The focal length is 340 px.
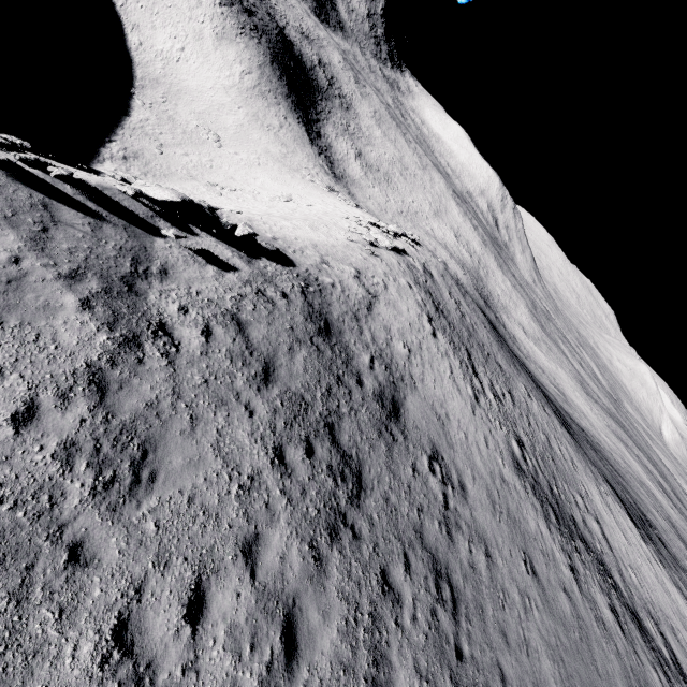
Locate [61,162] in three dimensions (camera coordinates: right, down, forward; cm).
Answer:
(-2611, -1676, 3183)

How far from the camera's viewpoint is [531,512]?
16953 millimetres

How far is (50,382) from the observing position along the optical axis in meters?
5.96

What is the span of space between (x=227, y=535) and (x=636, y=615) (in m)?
24.9

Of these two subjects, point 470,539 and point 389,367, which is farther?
point 389,367

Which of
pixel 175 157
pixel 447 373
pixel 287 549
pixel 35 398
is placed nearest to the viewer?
pixel 35 398

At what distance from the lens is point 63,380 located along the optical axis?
20.0 ft

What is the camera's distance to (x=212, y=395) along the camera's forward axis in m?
8.02

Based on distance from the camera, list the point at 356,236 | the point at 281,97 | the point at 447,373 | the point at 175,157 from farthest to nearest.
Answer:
the point at 281,97, the point at 175,157, the point at 356,236, the point at 447,373

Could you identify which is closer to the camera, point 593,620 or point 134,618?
point 134,618

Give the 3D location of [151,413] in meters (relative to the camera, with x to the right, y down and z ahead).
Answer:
(-3.81, 1.40, 6.83)

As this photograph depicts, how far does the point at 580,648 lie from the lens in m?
13.1

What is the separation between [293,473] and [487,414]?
15457mm

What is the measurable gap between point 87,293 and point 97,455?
3702mm

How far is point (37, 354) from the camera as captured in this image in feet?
19.9

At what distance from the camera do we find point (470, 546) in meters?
11.8

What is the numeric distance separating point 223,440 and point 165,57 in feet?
240

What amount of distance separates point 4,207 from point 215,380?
575 cm

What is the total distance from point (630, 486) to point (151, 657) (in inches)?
2431

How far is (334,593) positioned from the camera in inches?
292

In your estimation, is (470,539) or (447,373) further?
(447,373)

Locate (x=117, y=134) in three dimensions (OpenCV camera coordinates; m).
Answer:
(-27.87, -25.76, 42.38)

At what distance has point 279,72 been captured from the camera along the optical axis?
69.6 metres
